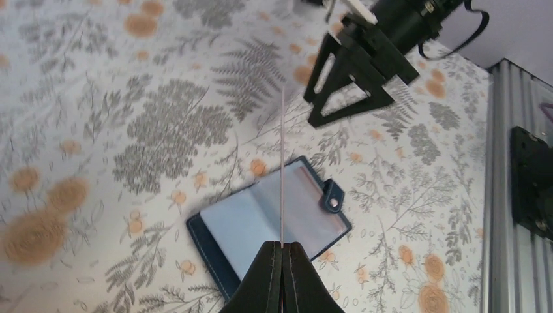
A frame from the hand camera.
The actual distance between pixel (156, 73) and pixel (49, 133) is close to 5.1 inches.
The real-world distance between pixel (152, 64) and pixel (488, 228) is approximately 19.7 inches.
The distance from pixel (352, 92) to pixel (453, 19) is 14.5 inches.
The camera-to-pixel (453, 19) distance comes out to 23.6 inches.
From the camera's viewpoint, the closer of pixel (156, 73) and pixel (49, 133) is pixel (49, 133).
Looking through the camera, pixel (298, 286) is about 2.5 inches away.
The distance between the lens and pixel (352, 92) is 17.0 inches.
